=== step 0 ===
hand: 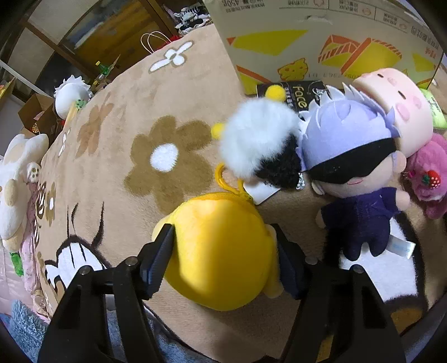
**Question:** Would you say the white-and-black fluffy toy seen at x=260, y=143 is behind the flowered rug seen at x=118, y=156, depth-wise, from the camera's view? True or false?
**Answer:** false

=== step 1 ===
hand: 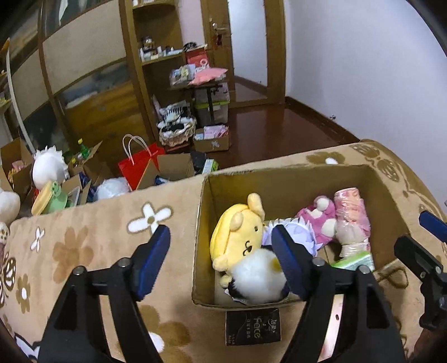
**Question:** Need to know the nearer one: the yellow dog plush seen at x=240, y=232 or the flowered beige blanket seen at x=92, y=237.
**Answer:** the yellow dog plush

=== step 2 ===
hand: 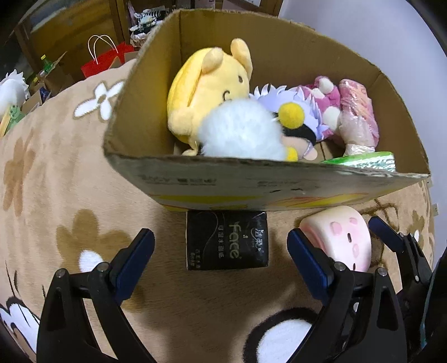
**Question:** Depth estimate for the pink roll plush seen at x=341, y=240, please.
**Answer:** 10.1 cm

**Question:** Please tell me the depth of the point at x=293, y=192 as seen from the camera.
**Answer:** 7.5 cm

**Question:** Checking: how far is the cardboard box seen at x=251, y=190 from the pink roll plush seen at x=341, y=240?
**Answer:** 9.3 cm

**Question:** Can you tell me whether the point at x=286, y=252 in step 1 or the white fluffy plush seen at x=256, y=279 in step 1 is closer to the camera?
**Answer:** the point at x=286, y=252 in step 1

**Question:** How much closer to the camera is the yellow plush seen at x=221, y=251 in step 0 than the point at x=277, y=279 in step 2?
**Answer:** 4.6 cm

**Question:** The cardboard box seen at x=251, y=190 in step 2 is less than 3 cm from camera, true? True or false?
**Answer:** false

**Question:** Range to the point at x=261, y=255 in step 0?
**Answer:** 9.1 cm

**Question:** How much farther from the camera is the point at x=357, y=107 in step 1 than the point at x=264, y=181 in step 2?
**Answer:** 92.2 cm

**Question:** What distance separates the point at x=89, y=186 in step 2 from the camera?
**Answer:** 14.4 cm

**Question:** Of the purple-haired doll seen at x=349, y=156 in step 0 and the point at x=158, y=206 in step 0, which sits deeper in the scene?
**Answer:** the point at x=158, y=206 in step 0

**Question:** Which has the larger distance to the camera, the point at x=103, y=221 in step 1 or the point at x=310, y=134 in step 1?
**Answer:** the point at x=310, y=134 in step 1

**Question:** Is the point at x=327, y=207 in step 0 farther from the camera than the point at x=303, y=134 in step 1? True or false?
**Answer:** false

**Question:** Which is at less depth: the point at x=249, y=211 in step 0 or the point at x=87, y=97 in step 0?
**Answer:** the point at x=249, y=211 in step 0

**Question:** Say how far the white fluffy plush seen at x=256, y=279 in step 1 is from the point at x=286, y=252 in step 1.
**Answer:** 7.1 cm

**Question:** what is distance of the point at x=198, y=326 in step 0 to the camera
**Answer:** 11.7 cm

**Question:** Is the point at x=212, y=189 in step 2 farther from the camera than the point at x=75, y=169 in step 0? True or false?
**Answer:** false

